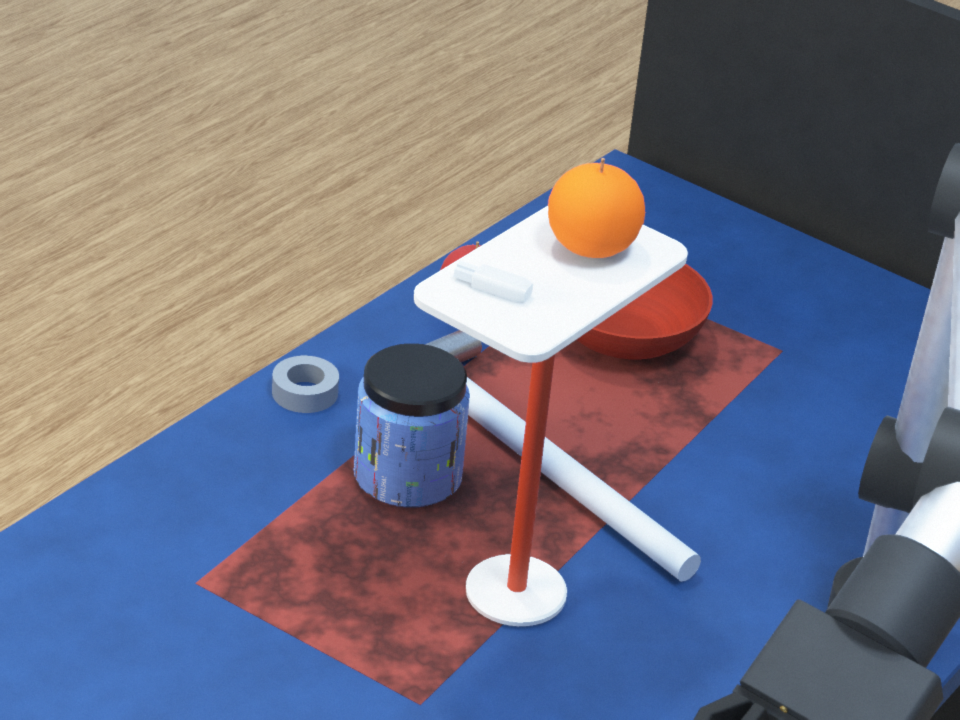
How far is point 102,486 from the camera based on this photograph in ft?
5.71

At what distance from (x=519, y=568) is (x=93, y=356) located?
1797 mm

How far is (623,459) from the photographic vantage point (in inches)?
71.77

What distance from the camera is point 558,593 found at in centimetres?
166.8

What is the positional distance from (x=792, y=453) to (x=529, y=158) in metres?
2.12

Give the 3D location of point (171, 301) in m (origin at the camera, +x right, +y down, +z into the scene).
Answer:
(-0.489, -0.093, 3.466)

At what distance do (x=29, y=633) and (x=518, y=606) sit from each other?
1.189 ft

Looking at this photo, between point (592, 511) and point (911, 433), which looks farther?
point (592, 511)

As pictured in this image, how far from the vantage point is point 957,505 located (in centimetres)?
126.9

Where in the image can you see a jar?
[411, 425]

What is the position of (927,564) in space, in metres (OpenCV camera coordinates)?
(0.255, 0.116, 1.247)

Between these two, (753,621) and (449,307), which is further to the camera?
(753,621)

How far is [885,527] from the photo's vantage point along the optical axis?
1608mm

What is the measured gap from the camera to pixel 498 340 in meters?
1.43

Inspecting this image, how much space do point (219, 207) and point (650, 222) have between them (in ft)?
5.54

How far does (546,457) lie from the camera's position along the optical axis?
1.78 m

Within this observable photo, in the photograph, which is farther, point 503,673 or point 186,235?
point 186,235

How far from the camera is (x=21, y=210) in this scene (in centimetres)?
364.7
